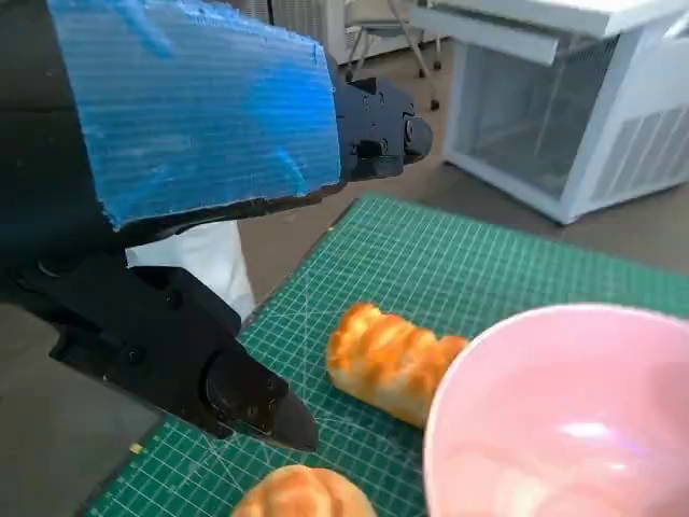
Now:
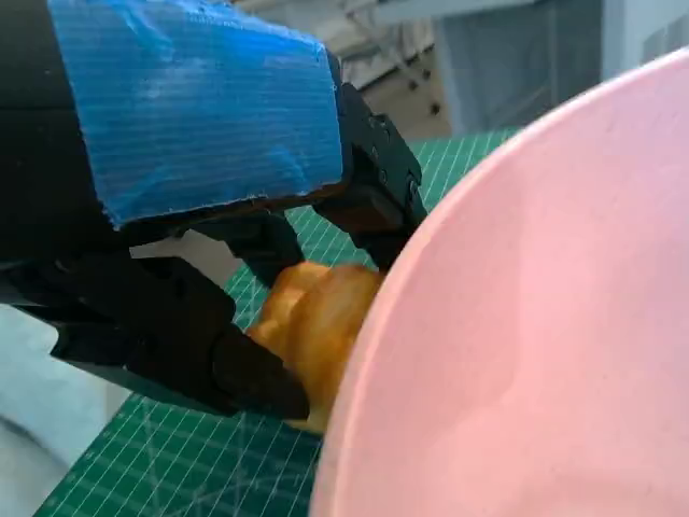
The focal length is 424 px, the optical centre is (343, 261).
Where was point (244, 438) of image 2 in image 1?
[306, 393]
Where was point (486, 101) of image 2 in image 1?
[482, 118]
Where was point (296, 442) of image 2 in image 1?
[338, 401]
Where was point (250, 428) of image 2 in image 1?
[310, 387]
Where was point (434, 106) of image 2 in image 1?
[435, 103]
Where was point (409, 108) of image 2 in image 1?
[412, 94]
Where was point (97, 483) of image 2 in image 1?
hidden
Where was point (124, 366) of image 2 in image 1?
on the gripper
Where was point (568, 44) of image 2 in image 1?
[566, 96]
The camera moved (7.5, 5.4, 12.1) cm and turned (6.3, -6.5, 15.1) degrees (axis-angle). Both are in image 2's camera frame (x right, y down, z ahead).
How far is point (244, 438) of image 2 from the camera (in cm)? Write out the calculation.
In image 1: (306, 393)
Lens distortion: small
Without the rotation = (306, 393) rotated by (-6.3, 6.5, -15.1) degrees = (397, 445)
Disparity in x = 397 - 244 = 153 px
Pixels from centre = 397 - 343 = 54 px
Depth = (focal length · move right - pixels from centre · move ahead) / disparity = (424 · 7.5 - 54 · 12.1) / 153 = (3180 - 653.4) / 153 = 2526.6 / 153 = 16.5 cm
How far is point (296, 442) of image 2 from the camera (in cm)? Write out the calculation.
In image 1: (338, 401)
Lens distortion: small
Without the rotation = (338, 401) rotated by (-6.3, 6.5, -15.1) degrees = (432, 446)
Disparity in x = 432 - 296 = 136 px
Pixels from centre = 432 - 343 = 89 px
Depth = (focal length · move right - pixels from centre · move ahead) / disparity = (424 · 7.5 - 89 · 12.1) / 136 = (3180 - 1076.9) / 136 = 2103.1 / 136 = 15.5 cm
